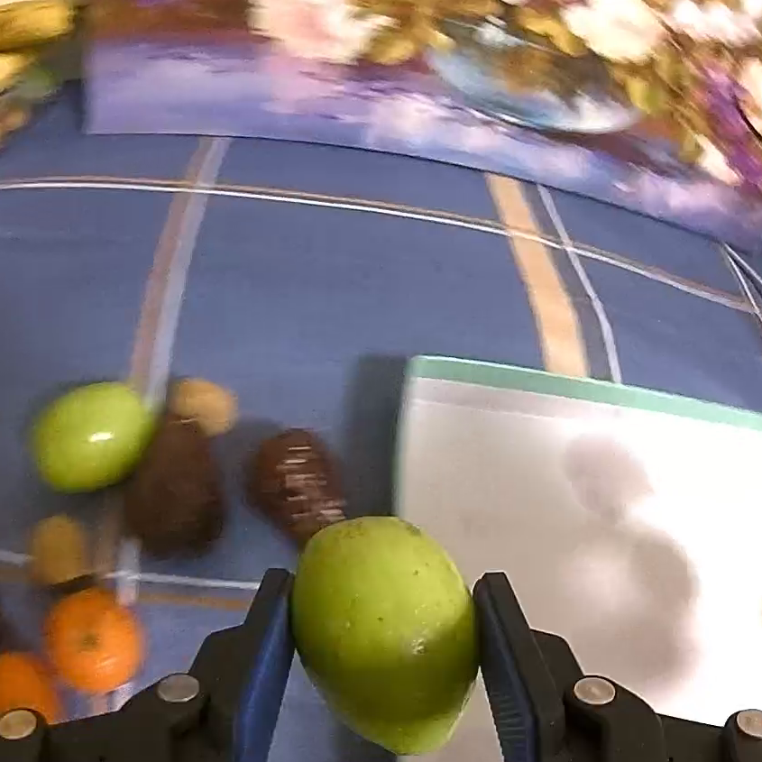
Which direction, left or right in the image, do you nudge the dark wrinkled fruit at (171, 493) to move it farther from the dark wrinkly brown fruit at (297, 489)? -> Left
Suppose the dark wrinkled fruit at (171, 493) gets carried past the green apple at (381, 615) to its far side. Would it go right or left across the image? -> Right
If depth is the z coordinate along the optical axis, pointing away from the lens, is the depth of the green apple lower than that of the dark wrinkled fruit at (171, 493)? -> Yes
